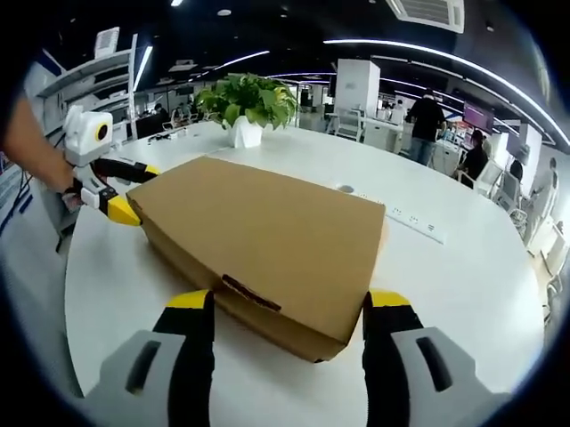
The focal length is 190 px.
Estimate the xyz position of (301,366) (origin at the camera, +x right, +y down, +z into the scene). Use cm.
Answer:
(1.4, 14.0, 12.3)

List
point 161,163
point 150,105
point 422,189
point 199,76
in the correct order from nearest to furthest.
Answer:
point 422,189 → point 161,163 → point 150,105 → point 199,76

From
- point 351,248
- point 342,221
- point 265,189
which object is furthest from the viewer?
point 265,189

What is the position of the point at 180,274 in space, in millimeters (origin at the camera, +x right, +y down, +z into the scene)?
(-132, 81, 199)

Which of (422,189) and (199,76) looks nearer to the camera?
(422,189)

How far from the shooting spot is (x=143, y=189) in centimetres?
19.1

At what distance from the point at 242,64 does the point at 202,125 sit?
5.887 metres

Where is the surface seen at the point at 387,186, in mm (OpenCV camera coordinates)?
(274, -64, 447)

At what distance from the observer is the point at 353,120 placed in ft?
9.176

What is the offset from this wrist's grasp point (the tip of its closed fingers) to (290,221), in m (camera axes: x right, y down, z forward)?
(-0.007, -0.046, 0.020)

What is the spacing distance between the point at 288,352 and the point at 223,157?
0.581 m

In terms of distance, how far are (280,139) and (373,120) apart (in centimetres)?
260.3

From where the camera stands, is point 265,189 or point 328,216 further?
point 265,189

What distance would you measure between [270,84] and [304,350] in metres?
0.695

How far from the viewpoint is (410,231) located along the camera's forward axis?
28.8cm

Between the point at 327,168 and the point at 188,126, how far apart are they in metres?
1.432

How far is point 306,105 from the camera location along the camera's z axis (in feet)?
17.622

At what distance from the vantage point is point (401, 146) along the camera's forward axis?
243.3 cm

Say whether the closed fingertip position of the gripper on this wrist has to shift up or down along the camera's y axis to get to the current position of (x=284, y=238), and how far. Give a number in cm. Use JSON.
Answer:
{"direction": "up", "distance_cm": 3.5}

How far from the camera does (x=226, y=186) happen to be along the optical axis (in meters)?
0.196

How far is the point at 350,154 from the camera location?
680 mm

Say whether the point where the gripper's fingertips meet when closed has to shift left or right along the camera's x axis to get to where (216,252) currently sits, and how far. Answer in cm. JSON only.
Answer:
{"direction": "left", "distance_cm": 5.8}

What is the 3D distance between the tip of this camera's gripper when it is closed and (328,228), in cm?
4.9

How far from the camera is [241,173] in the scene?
22.1cm

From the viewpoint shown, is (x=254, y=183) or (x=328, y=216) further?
(x=254, y=183)

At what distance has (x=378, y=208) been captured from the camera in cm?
16.9

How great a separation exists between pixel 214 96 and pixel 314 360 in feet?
2.433
